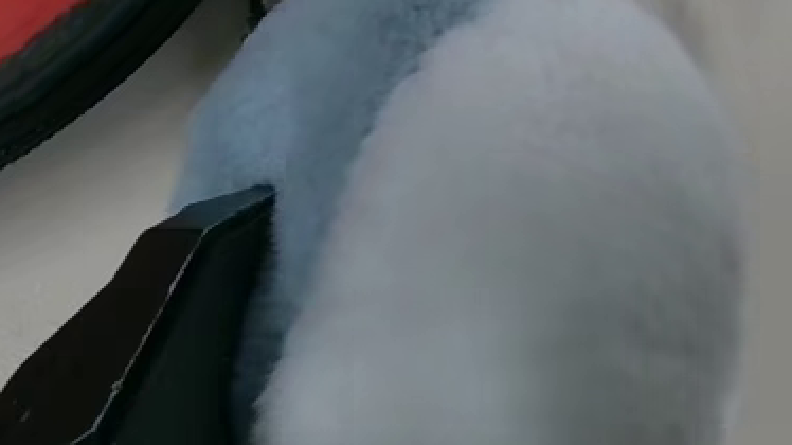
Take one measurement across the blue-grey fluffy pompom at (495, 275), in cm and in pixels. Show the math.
Real span ~ 5.0 cm
Opposite edges: (267, 275), (742, 275)
Span in pixels = 742 - 267 = 475 px
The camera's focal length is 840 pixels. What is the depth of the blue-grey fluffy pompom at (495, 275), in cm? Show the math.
Distance = focal length * real span / span in pixels = 840 * 5.0 / 475 = 8.8 cm
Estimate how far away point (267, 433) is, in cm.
7.8
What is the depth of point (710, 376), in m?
0.085
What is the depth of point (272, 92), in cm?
9.5
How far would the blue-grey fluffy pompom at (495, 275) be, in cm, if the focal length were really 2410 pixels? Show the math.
Distance = focal length * real span / span in pixels = 2410 * 5.0 / 475 = 25.4 cm
